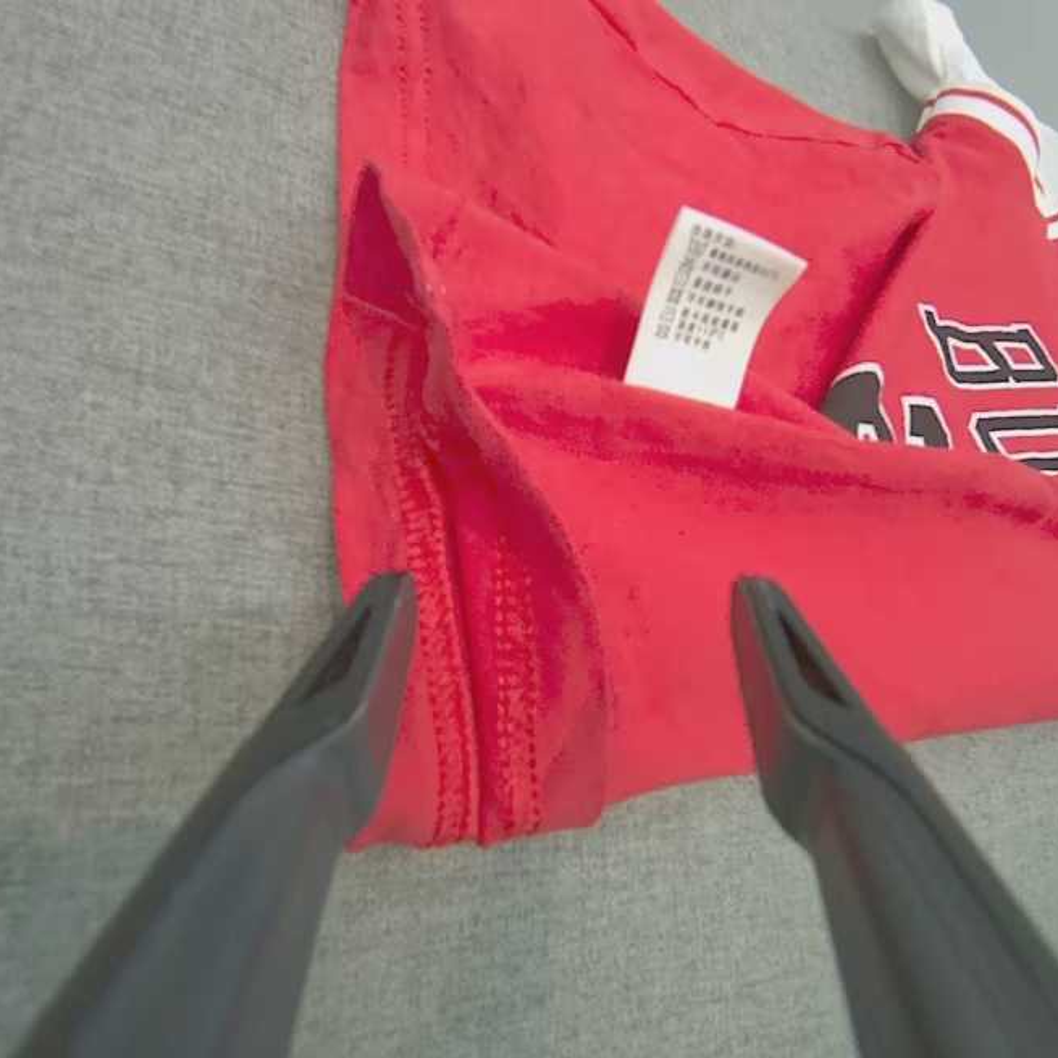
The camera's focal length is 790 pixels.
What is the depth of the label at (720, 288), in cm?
14.8
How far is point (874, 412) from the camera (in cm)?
20.8
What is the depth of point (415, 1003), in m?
0.13
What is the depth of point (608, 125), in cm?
19.0
